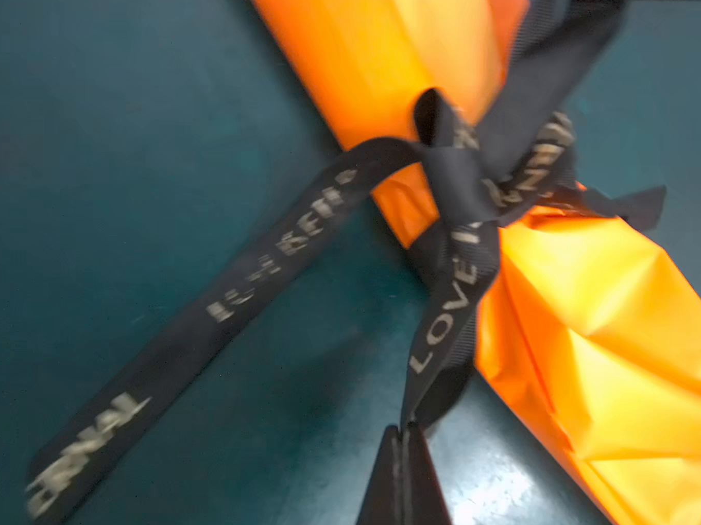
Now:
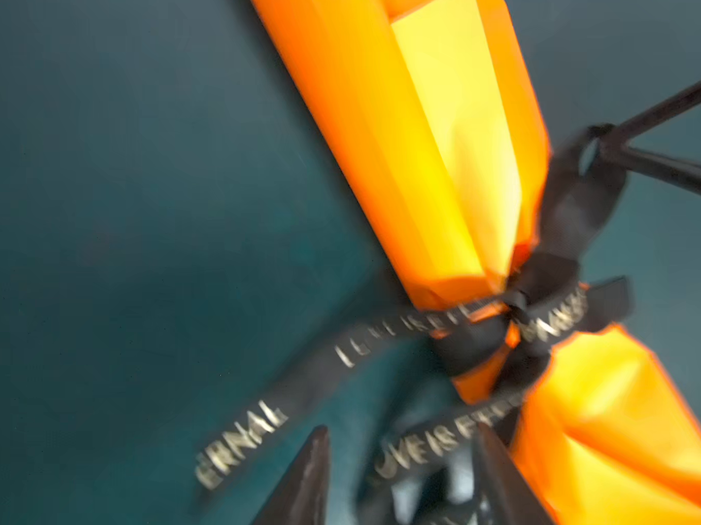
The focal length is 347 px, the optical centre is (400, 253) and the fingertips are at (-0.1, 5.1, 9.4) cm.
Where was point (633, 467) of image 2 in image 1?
[659, 374]
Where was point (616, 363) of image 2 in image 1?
[625, 263]
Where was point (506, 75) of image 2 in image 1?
out of view
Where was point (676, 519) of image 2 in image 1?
out of view
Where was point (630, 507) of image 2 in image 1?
[656, 417]
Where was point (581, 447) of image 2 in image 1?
[595, 349]
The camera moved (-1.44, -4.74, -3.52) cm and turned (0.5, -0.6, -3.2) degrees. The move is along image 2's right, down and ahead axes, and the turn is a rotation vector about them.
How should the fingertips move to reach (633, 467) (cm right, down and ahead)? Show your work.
Same point in image 1: (659, 374)
Lens distortion: small, but non-square pixels can throw off triangulation
Depth: about 17.3 cm
Right of the camera: about 11.7 cm
Down from the camera: about 10.0 cm
Offset = (right, down, depth) - fingertips = (11.7, 10.0, 17.3) - (-0.1, 5.1, 9.4) = (11.8, 4.9, 7.9) cm
Is that point where the fingertips would close? no
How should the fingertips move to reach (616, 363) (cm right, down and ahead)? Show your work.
Same point in image 1: (625, 263)
Lens distortion: small, but non-square pixels can throw off triangulation
Depth: about 19.7 cm
Right of the camera: about 12.3 cm
Down from the camera: about 5.8 cm
Offset = (right, down, depth) - fingertips = (12.3, 5.8, 19.7) - (-0.1, 5.1, 9.4) = (12.4, 0.7, 10.3) cm
Is that point where the fingertips would close? no
